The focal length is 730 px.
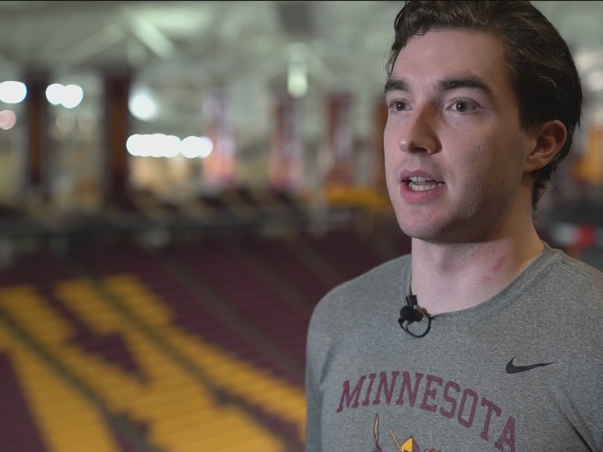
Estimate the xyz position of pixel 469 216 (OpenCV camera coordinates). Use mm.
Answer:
(253, -14, 1090)

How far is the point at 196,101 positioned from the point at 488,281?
81.1 feet

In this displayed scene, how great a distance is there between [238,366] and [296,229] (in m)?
6.28

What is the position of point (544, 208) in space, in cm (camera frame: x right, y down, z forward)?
(509, -37, 1504)

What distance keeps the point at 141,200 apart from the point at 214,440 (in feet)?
22.7

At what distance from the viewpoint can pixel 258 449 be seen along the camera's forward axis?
7.49m

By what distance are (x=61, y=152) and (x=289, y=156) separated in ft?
26.2

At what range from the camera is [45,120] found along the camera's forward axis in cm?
1428

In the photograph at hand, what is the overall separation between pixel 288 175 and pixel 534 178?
60.4ft

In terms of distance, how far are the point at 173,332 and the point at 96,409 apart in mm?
2118

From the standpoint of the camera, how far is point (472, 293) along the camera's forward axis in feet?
3.77

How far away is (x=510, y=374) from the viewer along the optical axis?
1065 mm

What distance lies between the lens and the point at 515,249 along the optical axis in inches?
45.0

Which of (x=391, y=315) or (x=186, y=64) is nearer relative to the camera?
(x=391, y=315)

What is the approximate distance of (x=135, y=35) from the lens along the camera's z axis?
42.3 feet

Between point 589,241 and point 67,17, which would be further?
point 67,17

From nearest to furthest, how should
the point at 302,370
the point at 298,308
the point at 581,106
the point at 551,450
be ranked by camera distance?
the point at 551,450
the point at 581,106
the point at 302,370
the point at 298,308

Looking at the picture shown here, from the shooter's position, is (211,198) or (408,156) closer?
(408,156)

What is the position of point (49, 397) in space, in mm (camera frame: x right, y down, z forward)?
(-2523, 1726, 7470)

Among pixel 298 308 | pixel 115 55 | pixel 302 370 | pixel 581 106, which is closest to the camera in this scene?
pixel 581 106

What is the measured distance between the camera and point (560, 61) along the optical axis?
1133 millimetres

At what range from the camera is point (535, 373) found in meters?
1.05

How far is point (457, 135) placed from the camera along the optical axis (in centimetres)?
108
